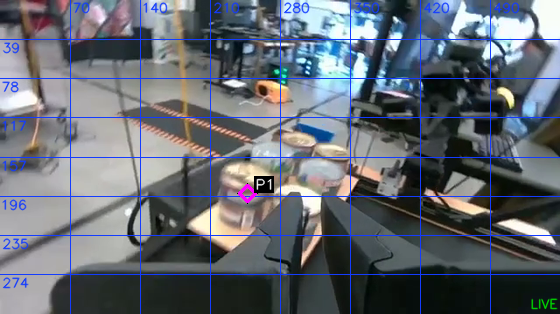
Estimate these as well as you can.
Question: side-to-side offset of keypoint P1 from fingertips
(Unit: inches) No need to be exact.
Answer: Left: 3 inches

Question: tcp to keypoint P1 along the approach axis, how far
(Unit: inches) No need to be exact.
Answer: ~13 inches

